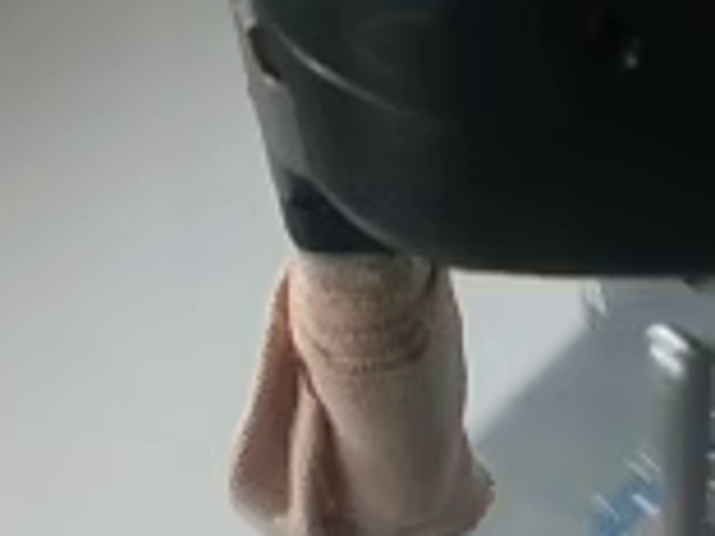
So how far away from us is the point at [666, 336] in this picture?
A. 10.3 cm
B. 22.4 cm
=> B
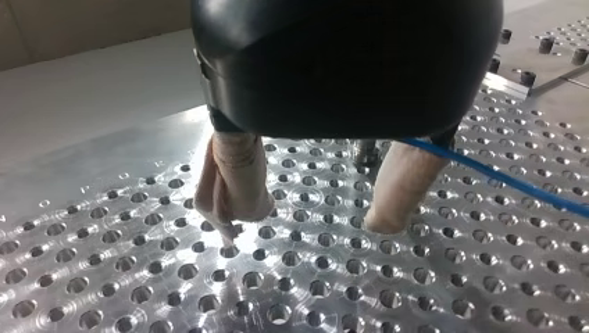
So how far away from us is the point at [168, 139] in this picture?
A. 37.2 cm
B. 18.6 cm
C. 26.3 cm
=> C
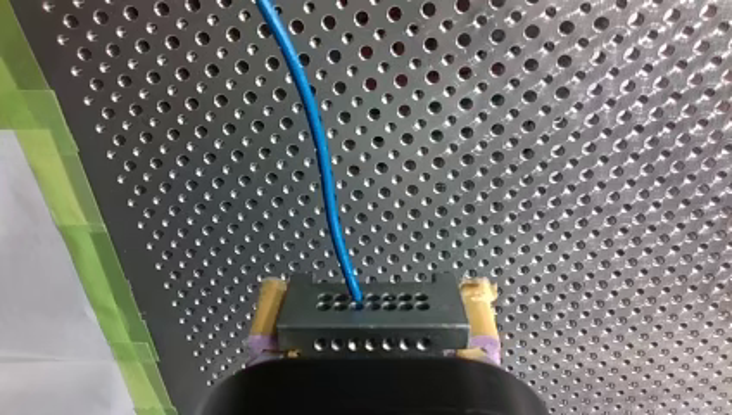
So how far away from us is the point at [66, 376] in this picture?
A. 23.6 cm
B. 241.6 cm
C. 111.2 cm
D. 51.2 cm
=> D
